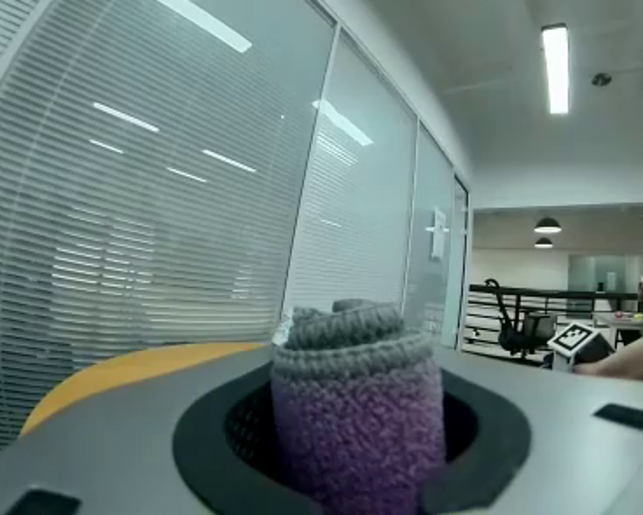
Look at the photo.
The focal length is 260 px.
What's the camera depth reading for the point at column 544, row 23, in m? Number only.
1.45
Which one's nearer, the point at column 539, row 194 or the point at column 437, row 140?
point at column 437, row 140
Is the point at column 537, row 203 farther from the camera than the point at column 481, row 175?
no
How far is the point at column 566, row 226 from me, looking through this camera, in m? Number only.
3.86
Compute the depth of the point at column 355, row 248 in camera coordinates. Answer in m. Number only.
1.43
